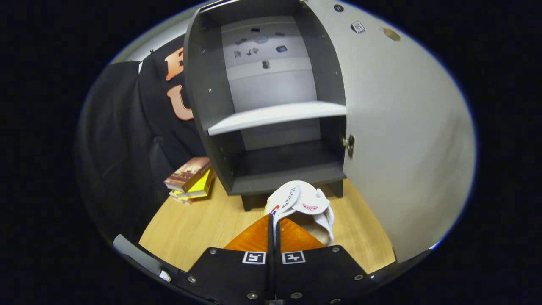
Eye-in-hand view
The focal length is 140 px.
**Question:** As seen in the photo, which lies farther from the camera: the point at 323,170 or the point at 317,155?
**Answer:** The point at 317,155

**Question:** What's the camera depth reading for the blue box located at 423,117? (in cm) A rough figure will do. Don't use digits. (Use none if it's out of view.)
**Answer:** none

**Question:** Point to a light shelf. (Use none if it's out of view.)
**Answer:** 275,116

**Question:** From where this photo was taken, how far away is the point at 246,136? (in cm) A rough figure will do. Don't use digits.
**Answer:** Fifty-three centimetres

**Question:** Can the camera see the dark grey shoe cabinet right now? True or false?
**Answer:** True

